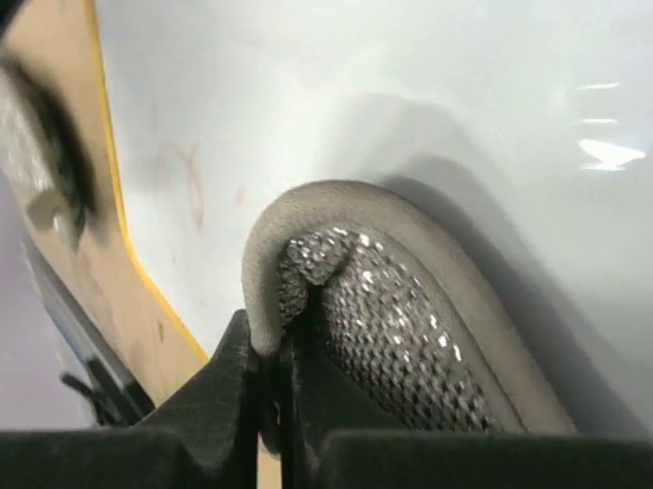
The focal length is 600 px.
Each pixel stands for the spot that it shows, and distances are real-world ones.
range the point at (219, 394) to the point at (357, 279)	36mm
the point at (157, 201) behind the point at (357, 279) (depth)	105mm
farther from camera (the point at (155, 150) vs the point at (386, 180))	The point at (155, 150)
